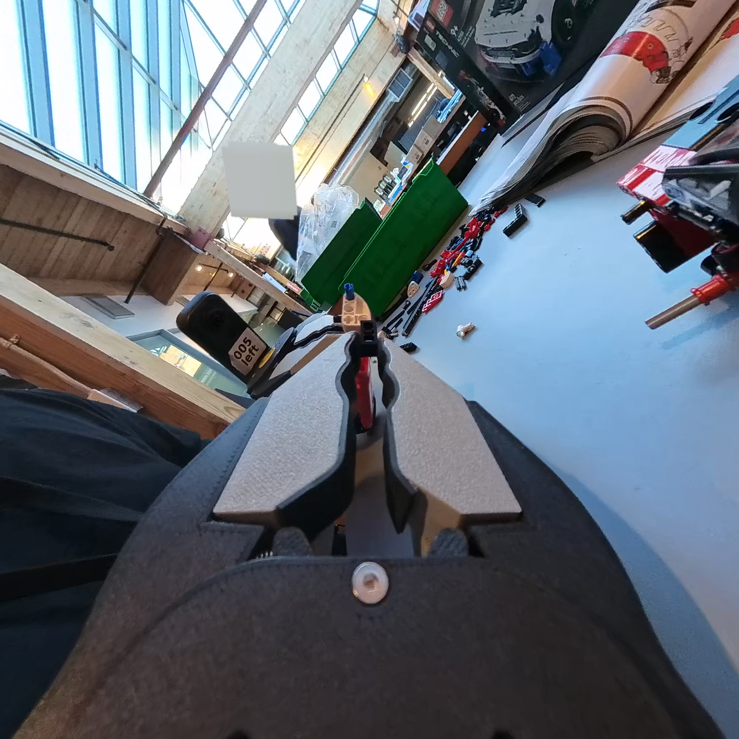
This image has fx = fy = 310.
depth of the spot at (x=695, y=449): 3.8 inches
distance camera to the spot at (x=11, y=104): 118.3 inches
line length the spot at (x=607, y=231) to the spot at (x=80, y=151): 225.2 inches
the spot at (x=688, y=670) depth value: 2.9 inches
depth gap the spot at (x=196, y=90) vs the spot at (x=607, y=231): 177.7 inches
